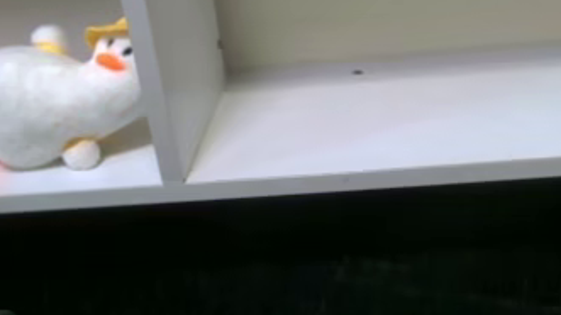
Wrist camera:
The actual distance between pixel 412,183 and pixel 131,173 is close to 16.6 cm.
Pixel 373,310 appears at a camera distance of 33.6 cm.
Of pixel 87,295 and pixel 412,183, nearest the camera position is pixel 412,183.
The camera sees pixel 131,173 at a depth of 33.5 cm.
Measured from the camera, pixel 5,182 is 34.0 cm away.
